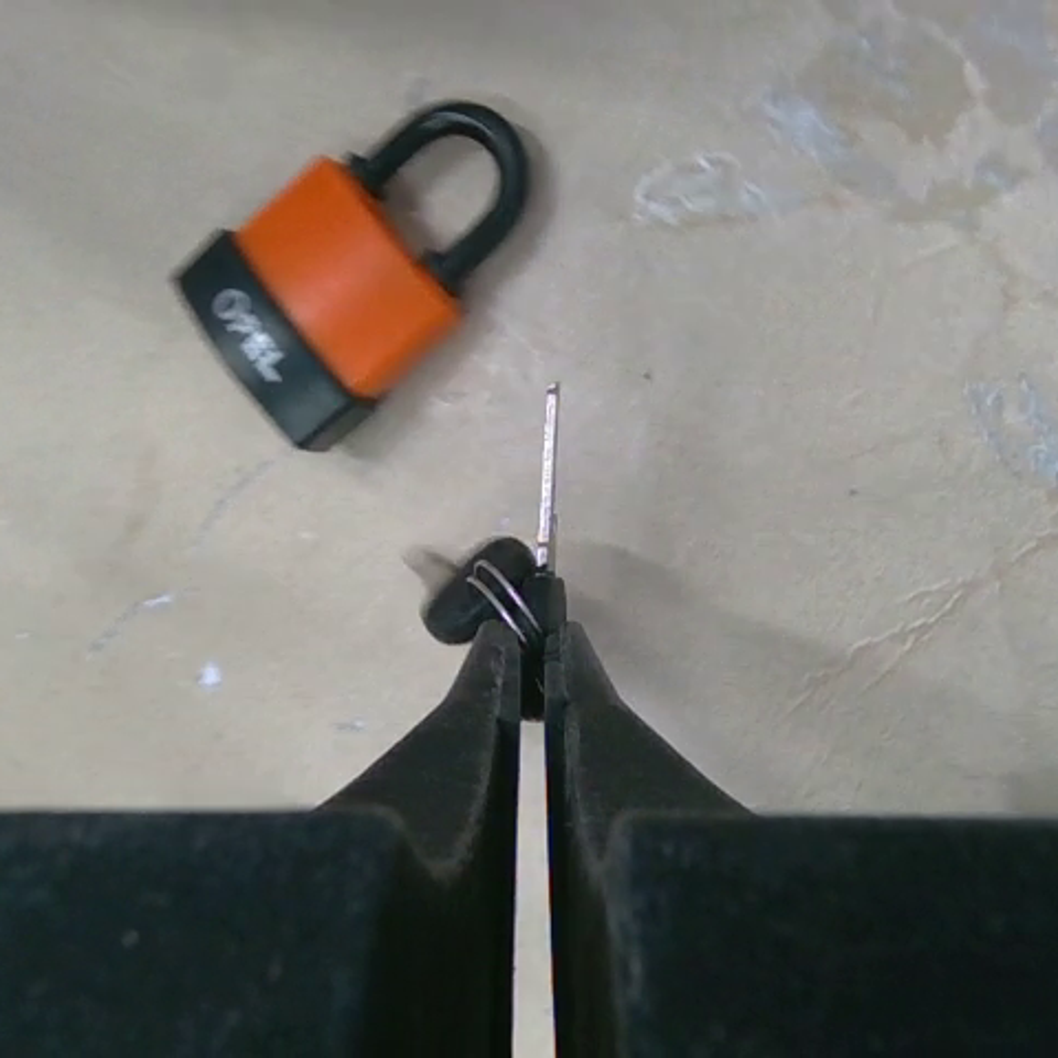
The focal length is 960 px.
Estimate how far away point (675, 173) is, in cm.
18.6
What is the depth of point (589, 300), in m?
0.193
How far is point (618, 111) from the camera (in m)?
0.188
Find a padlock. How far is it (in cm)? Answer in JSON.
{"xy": [322, 309], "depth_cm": 18.4}
